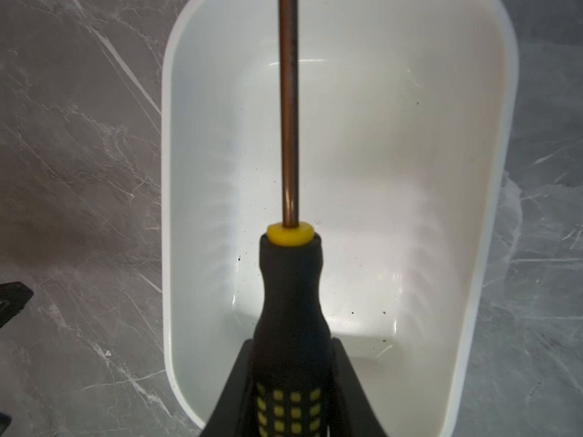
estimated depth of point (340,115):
17.6 cm.
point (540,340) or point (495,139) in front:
Point (495,139).
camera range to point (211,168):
17.7 cm.
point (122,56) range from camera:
21.3 cm.
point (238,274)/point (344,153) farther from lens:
Point (238,274).
